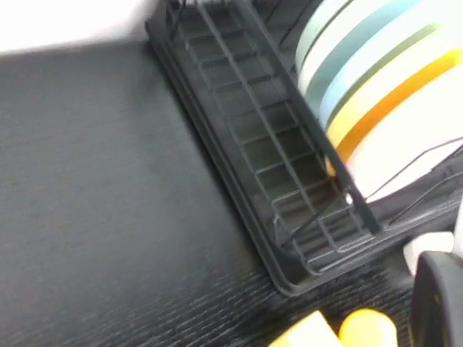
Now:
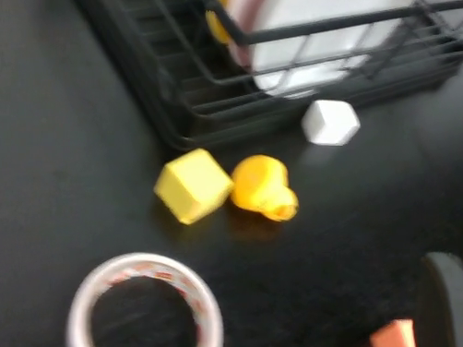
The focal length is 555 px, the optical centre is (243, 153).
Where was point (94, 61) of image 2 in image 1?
[201, 188]
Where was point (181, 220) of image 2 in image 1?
out of view
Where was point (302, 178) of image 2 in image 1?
[404, 320]
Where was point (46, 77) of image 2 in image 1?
[158, 212]
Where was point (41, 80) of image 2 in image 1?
[153, 218]
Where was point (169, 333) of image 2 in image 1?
out of view
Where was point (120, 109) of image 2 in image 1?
[228, 246]
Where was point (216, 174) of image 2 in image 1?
[330, 342]
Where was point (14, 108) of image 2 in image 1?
[130, 254]
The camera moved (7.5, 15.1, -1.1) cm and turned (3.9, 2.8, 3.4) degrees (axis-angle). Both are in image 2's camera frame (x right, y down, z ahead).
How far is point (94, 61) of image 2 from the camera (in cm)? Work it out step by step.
Match in image 1: (201, 188)
Lens distortion: small
Without the rotation = (201, 188) rotated by (-3.9, -2.8, -3.4) degrees = (177, 230)
Parallax in y = 230 − 61 = 169 px
Pixels from centre = 230 − 153 = 77 px
Depth = (focal length × move down − pixels from centre × move ahead) / parallax = (555 × 15.1 − 77 × (-1.1)) / 169 = (8380.5 − (-84.7)) / 169 = 8465.2 / 169 = 50.1 cm
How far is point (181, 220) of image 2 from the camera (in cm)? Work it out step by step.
Match in image 1: out of view, so can't triangulate
Estimated depth ≈ 42.7 cm
